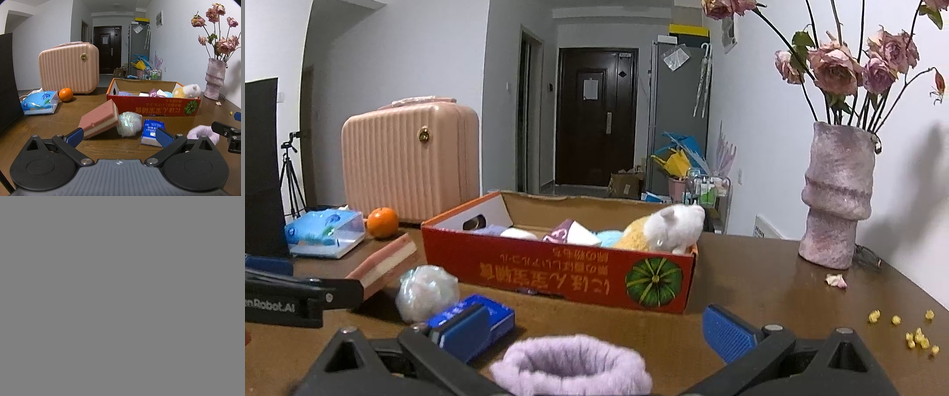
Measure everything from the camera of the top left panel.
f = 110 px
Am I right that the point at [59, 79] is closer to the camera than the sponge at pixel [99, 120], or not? no
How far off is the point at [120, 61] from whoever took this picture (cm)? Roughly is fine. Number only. 462
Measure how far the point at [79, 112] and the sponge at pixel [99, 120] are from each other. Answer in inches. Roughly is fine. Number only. 7
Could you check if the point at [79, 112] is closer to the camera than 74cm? yes
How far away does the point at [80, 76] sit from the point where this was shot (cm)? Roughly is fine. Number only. 48
